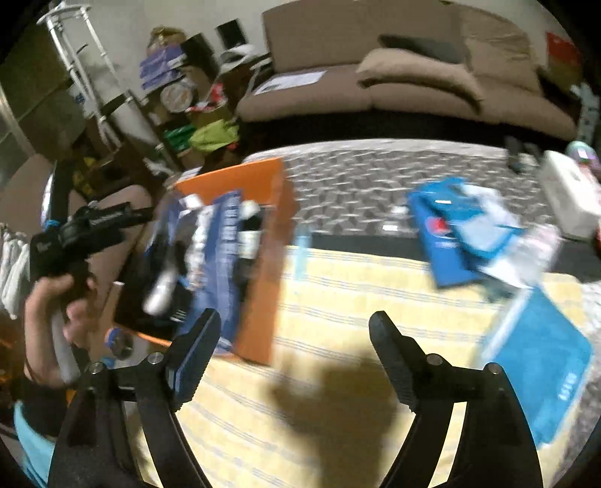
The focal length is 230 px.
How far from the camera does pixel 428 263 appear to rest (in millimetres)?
281

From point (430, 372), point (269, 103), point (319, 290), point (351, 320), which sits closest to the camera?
point (430, 372)

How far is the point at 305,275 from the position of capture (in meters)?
0.324

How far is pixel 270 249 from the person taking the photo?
0.899ft

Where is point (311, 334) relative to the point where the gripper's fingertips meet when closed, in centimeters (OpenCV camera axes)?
(1.9, 6.9, 14.5)

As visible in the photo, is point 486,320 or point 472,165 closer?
point 486,320

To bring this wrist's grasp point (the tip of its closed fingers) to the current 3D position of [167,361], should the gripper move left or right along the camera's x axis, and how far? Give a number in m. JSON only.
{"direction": "left", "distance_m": 0.050}

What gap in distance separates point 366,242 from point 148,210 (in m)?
0.301

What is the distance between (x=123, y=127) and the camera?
1054 mm

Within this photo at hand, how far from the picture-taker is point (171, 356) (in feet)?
0.244

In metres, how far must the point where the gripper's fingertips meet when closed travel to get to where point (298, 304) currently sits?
0.177

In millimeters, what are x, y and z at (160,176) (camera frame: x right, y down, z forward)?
(-690, -378, 1003)

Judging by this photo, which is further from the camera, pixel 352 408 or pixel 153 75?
pixel 153 75

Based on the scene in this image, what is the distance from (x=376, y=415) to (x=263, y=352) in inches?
5.98

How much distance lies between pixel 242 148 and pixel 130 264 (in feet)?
3.527

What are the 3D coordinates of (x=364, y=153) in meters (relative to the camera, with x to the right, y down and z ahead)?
(0.149, -0.206, 0.451)

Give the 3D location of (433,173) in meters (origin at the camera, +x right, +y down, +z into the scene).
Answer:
(0.266, -0.146, 0.370)

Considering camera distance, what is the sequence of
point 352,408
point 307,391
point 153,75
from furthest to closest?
point 153,75, point 307,391, point 352,408

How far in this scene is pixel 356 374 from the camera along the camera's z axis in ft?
0.761

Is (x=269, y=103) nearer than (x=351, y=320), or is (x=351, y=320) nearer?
(x=351, y=320)

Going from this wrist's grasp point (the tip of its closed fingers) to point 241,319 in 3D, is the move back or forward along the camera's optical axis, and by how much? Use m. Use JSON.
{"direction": "forward", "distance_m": 0.093}

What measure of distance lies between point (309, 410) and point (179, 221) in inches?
13.58

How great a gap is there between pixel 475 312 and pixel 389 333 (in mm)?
237

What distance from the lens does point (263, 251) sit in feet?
0.834

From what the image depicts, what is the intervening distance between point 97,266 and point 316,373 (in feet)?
2.374

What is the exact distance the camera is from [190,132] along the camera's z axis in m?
1.286

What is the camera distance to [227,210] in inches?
12.83
